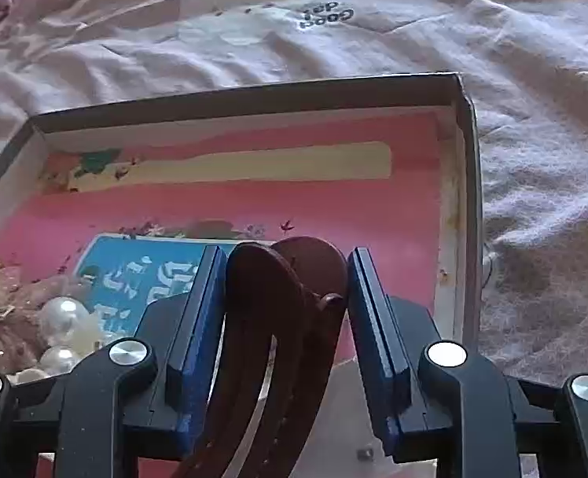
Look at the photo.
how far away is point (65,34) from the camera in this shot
I'd estimate 51.1 cm.
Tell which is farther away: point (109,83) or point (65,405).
Farther: point (109,83)
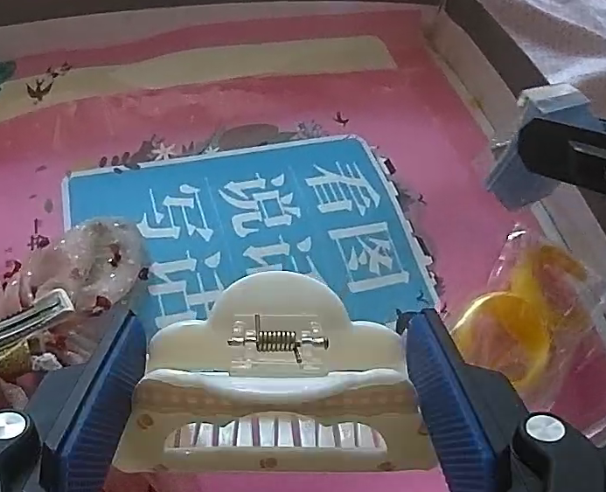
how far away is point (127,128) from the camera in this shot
I'd estimate 20.1 cm.
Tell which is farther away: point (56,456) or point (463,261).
Farther: point (463,261)
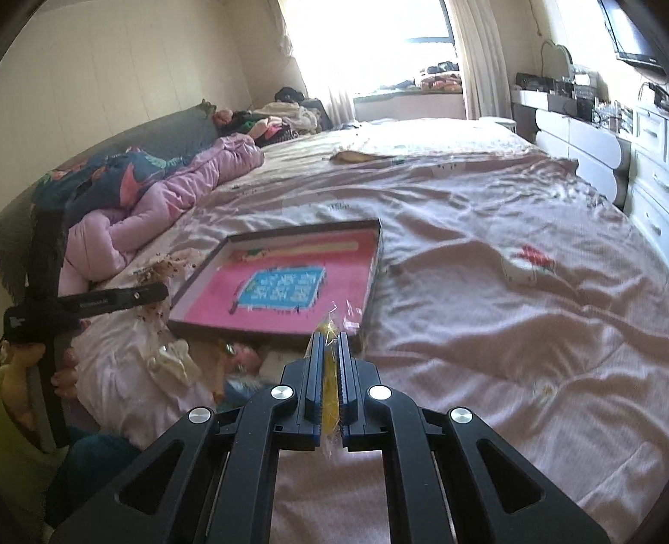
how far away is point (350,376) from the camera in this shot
I'd estimate 8.9 cm.
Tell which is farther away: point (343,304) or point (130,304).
Farther: point (343,304)
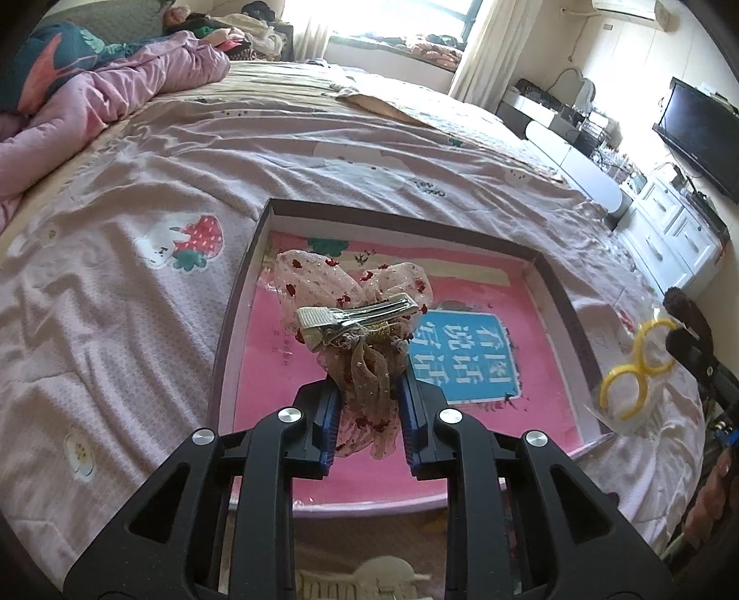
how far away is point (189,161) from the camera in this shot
I'd estimate 29.5 cm.
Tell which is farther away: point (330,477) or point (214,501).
Farther: point (330,477)
